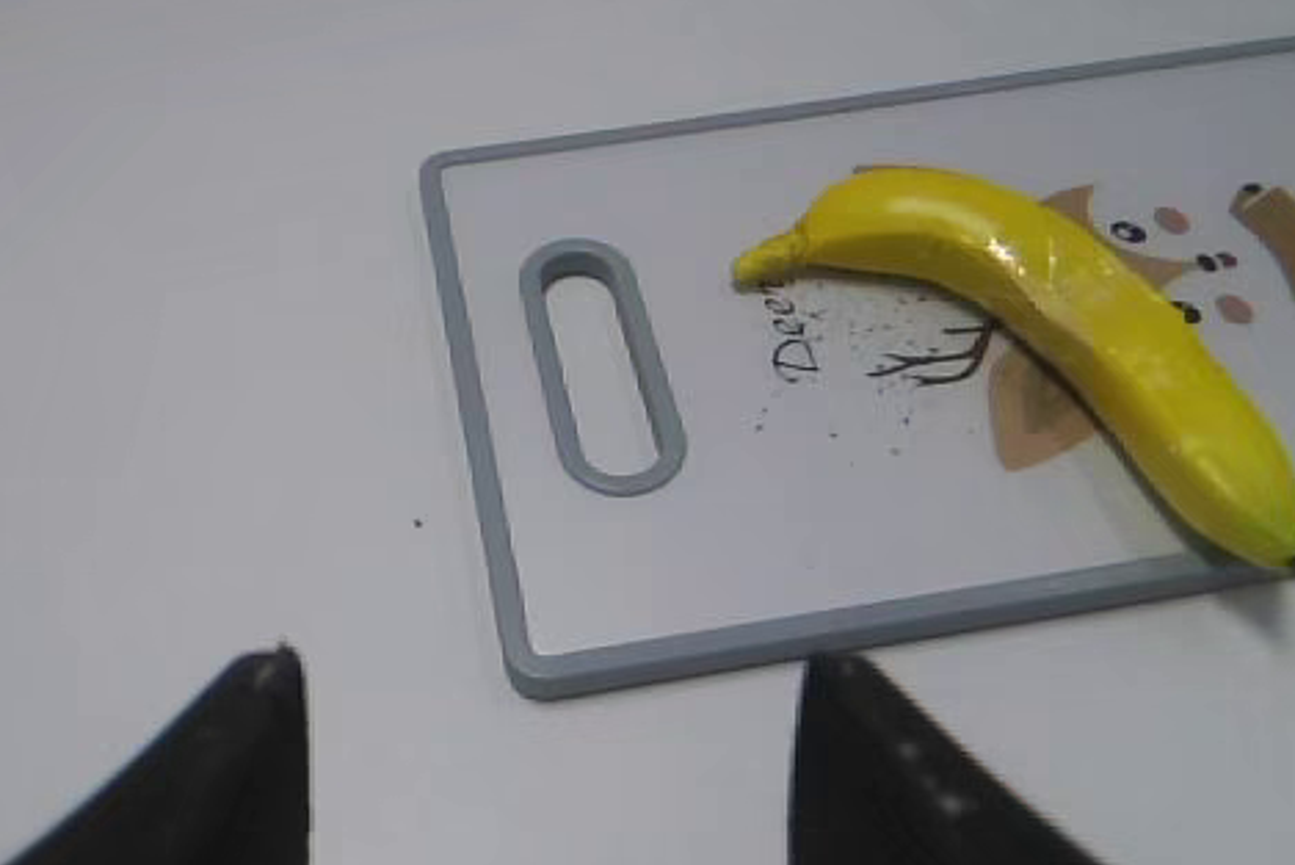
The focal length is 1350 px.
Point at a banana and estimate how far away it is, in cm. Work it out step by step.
Position in the image: (956, 233)
Edge pixels: (816, 204), (1292, 463)
Size in the image = sqrt((1292 - 816)^2 + (463 - 204)^2) = 542 px
Physical size: about 16.1 cm
Depth = focal length * physical size / size in the image = 1350 * 16.1 / 542 = 40.1 cm
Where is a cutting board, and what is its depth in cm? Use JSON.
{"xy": [824, 462], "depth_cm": 41.6}
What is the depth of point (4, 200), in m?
0.522
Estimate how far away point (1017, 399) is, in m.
0.428
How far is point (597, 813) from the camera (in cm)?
35.3
